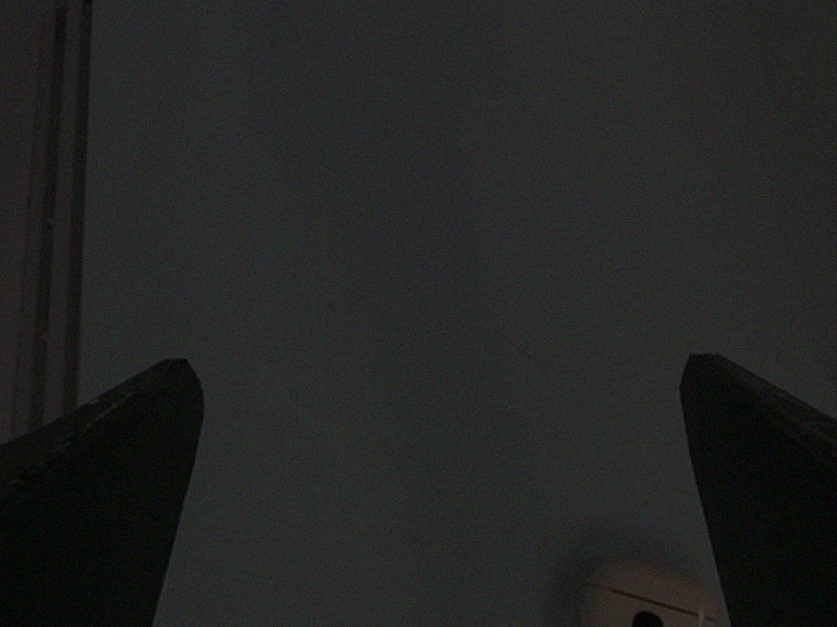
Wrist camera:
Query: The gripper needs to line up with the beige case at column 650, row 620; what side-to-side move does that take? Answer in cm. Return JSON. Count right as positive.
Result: {"right_cm": 8.4}
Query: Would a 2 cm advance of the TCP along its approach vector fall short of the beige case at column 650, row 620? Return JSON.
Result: {"estimate": true}
